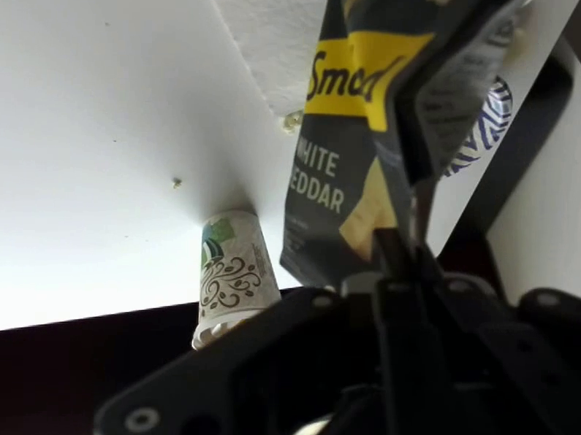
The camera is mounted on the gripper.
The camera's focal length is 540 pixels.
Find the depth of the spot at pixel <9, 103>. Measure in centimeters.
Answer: Around 38 cm
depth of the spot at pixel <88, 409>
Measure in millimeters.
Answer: Around 1092 mm
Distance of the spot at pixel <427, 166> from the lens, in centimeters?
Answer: Around 14 cm
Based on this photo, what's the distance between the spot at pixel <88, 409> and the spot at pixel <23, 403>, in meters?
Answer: Around 0.13 m
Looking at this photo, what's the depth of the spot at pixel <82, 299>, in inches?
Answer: Around 26 in
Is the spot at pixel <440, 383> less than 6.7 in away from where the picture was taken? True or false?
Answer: True
